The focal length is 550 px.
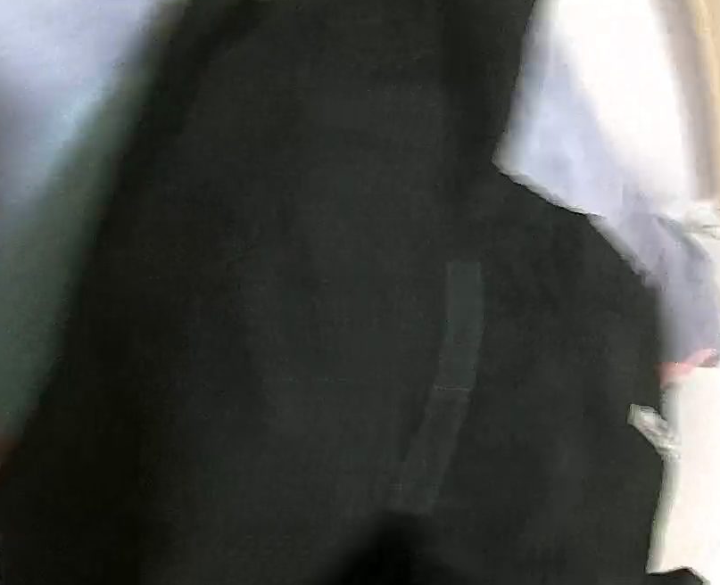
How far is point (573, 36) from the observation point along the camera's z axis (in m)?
0.664

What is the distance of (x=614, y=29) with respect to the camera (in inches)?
25.24

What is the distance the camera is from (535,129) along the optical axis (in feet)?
1.430

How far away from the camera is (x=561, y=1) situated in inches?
24.44

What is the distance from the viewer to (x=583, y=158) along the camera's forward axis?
0.580 metres

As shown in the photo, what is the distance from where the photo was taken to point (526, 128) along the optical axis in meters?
0.415

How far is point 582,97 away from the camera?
605 mm

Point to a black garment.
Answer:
(315, 343)
